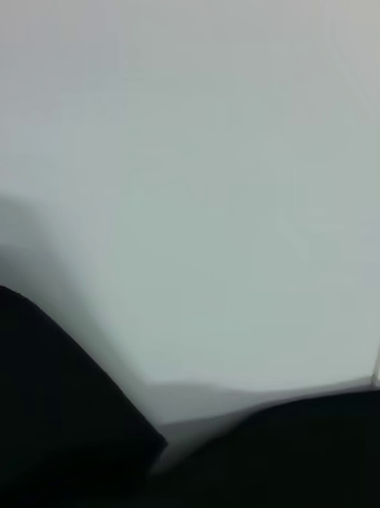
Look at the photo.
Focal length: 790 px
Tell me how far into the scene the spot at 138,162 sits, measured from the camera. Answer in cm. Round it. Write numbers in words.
Twenty-five centimetres

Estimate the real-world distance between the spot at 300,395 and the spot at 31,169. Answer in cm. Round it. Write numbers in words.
Seventeen centimetres

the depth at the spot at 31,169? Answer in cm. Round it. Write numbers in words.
Twenty-three centimetres

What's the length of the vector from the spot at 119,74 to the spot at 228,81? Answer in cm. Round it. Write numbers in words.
Four centimetres

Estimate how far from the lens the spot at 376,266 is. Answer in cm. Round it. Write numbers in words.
Thirty-four centimetres

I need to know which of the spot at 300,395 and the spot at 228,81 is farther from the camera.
The spot at 300,395

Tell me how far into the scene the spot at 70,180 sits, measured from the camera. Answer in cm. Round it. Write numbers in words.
Twenty-four centimetres

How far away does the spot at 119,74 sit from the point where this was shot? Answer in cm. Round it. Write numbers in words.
Twenty-four centimetres

